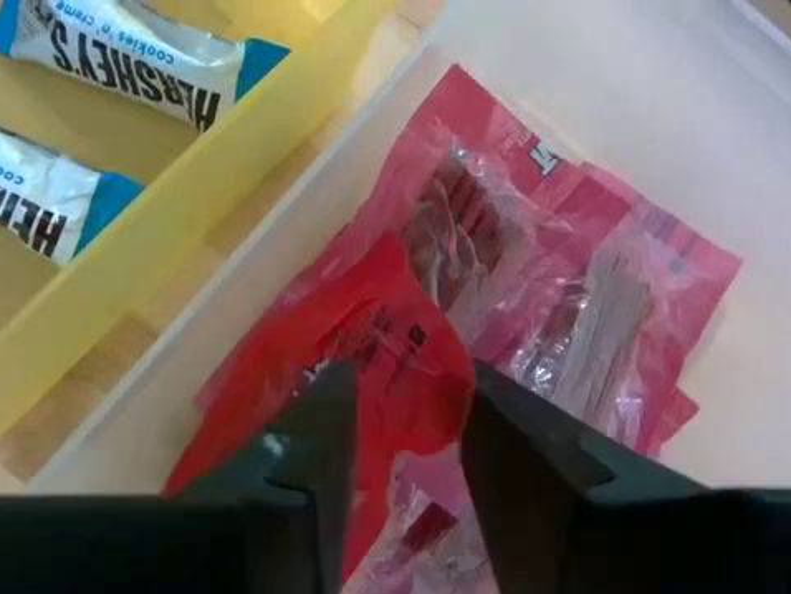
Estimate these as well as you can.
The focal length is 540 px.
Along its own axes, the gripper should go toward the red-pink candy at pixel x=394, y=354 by 5 mm left and 8 mm up.
